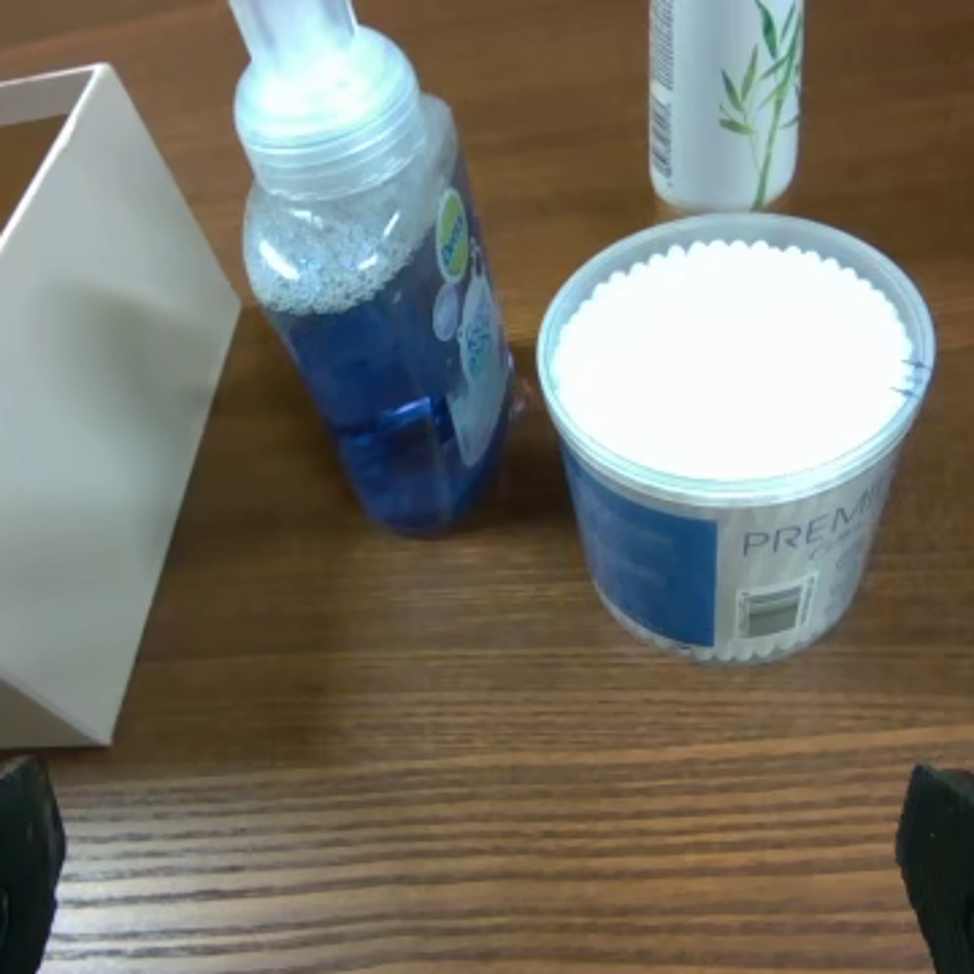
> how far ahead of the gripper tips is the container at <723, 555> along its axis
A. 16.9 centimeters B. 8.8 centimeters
B.
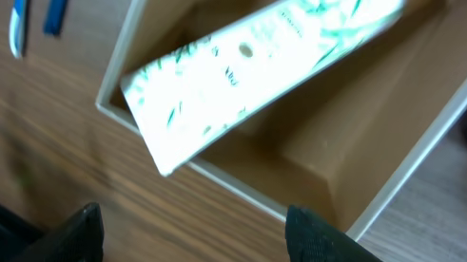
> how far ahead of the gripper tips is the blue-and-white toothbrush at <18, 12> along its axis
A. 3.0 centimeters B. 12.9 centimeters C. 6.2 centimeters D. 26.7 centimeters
D.
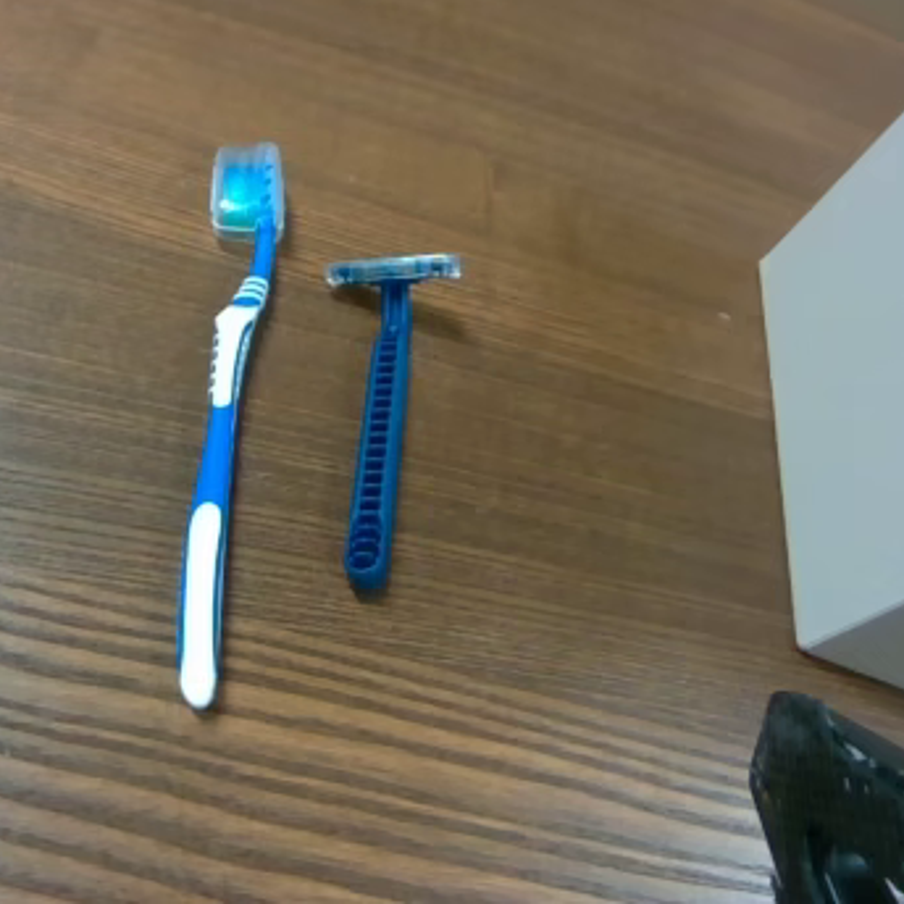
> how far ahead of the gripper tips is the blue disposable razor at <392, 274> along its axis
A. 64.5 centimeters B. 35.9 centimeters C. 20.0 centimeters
C.
